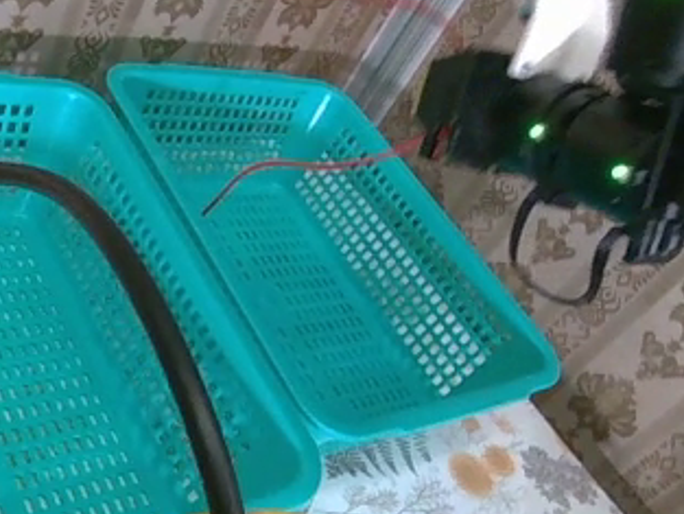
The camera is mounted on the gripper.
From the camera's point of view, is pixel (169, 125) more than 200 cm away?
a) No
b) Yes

a

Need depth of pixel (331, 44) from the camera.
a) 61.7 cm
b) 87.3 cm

b

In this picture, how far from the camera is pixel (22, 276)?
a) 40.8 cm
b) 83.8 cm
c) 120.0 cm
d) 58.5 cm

d

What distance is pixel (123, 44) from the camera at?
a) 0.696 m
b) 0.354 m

a

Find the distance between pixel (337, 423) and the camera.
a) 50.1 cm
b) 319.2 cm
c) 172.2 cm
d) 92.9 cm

a

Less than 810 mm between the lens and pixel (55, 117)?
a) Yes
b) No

a

